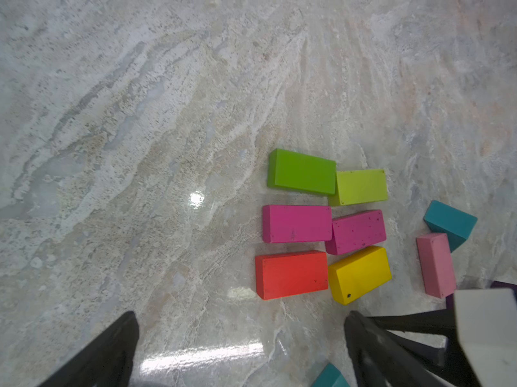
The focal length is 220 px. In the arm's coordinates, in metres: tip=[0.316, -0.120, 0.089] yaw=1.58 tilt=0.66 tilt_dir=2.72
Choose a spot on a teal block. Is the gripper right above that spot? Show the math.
Teal block: pixel (446, 219)
Where the gripper would land: (211, 278)
Offset right in the image ≈ 0.259 m
Offset up in the image ≈ 0.045 m
Image right, in the arm's axes = (cos(yaw), sin(yaw)) = (cos(1.58), sin(1.58)) = (-0.009, 1.000)
Image up, in the arm's axes = (-sin(yaw), cos(yaw)) = (-1.000, -0.009)
Move = offset right × image right + offset up × image up = 0.259 × (-0.009, 1.000) + 0.045 × (-1.000, -0.009) = (-0.047, 0.259) m
Goal = tip + move = (0.316, -0.120) + (-0.047, 0.259) = (0.269, 0.139) m
Length of the move = √((-0.047)² + 0.259²) = 0.263 m
Lined up (within 0.02 m)? 0.263 ≥ 0.02, so no
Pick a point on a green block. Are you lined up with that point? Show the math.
Green block: pixel (300, 172)
Where the gripper would land: (211, 278)
Offset right in the image ≈ 0.071 m
Offset up in the image ≈ 0.080 m
Image right, in the arm's axes = (cos(yaw), sin(yaw)) = (cos(1.58), sin(1.58)) = (-0.009, 1.000)
Image up, in the arm's axes = (-sin(yaw), cos(yaw)) = (-1.000, -0.009)
Move = offset right × image right + offset up × image up = 0.071 × (-0.009, 1.000) + 0.080 × (-1.000, -0.009) = (-0.081, 0.070) m
Goal = tip + move = (0.316, -0.120) + (-0.081, 0.070) = (0.235, -0.050) m
Length of the move = √((-0.081)² + 0.070²) = 0.107 m
Lined up (within 0.02 m)? 0.107 ≥ 0.02, so no
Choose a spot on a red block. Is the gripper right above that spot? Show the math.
Red block: pixel (289, 273)
Where the gripper would land: (211, 278)
Offset right in the image ≈ 0.060 m
Offset up in the image ≈ 0.002 m
Image right, in the arm's axes = (cos(yaw), sin(yaw)) = (cos(1.58), sin(1.58)) = (-0.009, 1.000)
Image up, in the arm's axes = (-sin(yaw), cos(yaw)) = (-1.000, -0.009)
Move = offset right × image right + offset up × image up = 0.060 × (-0.009, 1.000) + 0.002 × (-1.000, -0.009) = (-0.003, 0.060) m
Goal = tip + move = (0.316, -0.120) + (-0.003, 0.060) = (0.313, -0.060) m
Length of the move = √((-0.003)² + 0.060²) = 0.060 m
Lined up (within 0.02 m)? 0.060 ≥ 0.02, so no
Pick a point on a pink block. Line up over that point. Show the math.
Pink block: pixel (291, 223)
Where the gripper would land: (211, 278)
Offset right in the image ≈ 0.062 m
Offset up in the image ≈ 0.039 m
Image right, in the arm's axes = (cos(yaw), sin(yaw)) = (cos(1.58), sin(1.58)) = (-0.009, 1.000)
Image up, in the arm's axes = (-sin(yaw), cos(yaw)) = (-1.000, -0.009)
Move = offset right × image right + offset up × image up = 0.062 × (-0.009, 1.000) + 0.039 × (-1.000, -0.009) = (-0.040, 0.062) m
Goal = tip + move = (0.316, -0.120) + (-0.040, 0.062) = (0.276, -0.058) m
Length of the move = √((-0.040)² + 0.062²) = 0.074 m
Lined up already (within 0.02 m)? 0.074 ≥ 0.02, so no
